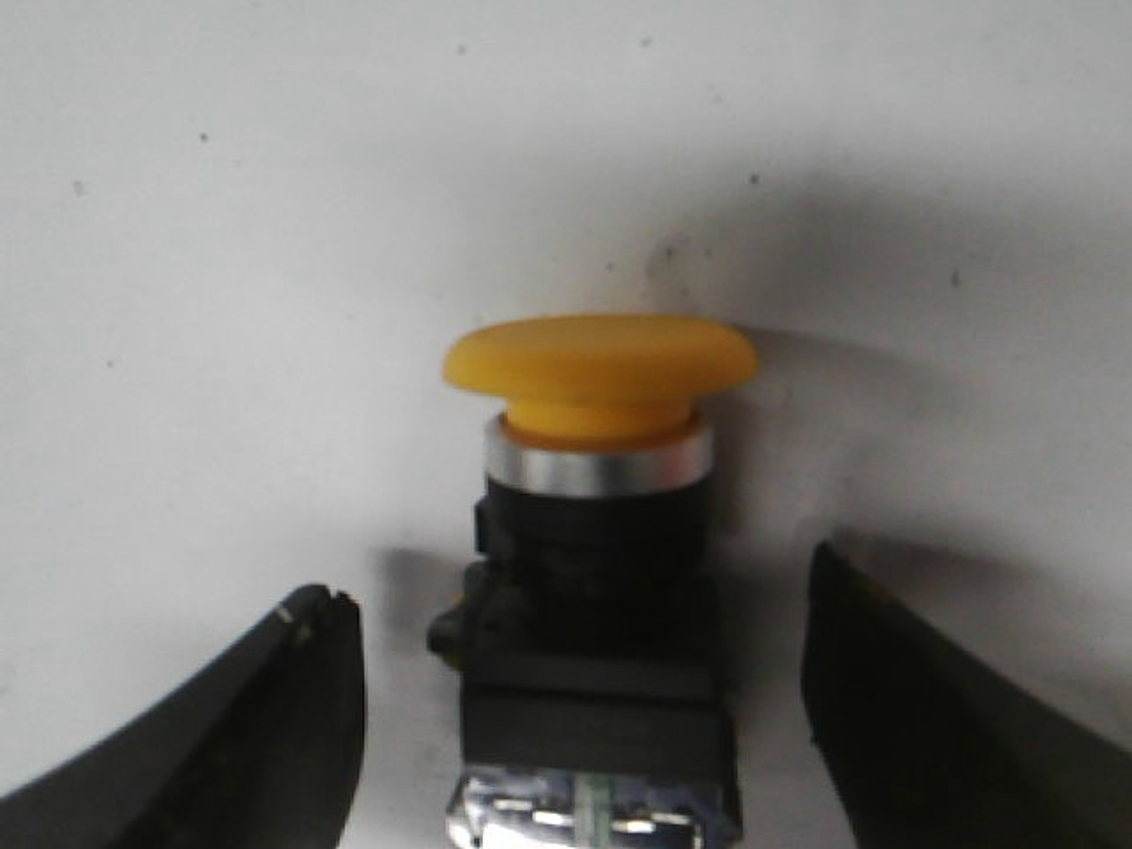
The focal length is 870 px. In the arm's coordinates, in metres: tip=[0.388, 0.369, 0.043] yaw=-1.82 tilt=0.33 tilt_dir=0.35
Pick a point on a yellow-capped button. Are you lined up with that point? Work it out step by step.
Yellow-capped button: at (614, 379)
Going straight down, the gripper lands at: (582, 643)
Gap right in the image ~ 0.008 m
Gap up in the image ~ 0.037 m
Image right, in the arm's axes = (cos(yaw), sin(yaw)) = (cos(-1.82), sin(-1.82)) = (-0.247, -0.969)
Image up, in the arm's axes = (-sin(yaw), cos(yaw)) = (0.969, -0.247)
Move = gap right * image right + gap up * image up = 0.008 * (-0.247, -0.969) + 0.037 * (0.969, -0.247) = (0.034, -0.017) m
New position = tip + move = (0.388, 0.369) + (0.034, -0.017) = (0.422, 0.352) m
Distance to move = sqrt(0.034**2 + (-0.017)**2) = 0.038 m
Lined up (within 0.02 m)? 0.038 >= 0.02, so no
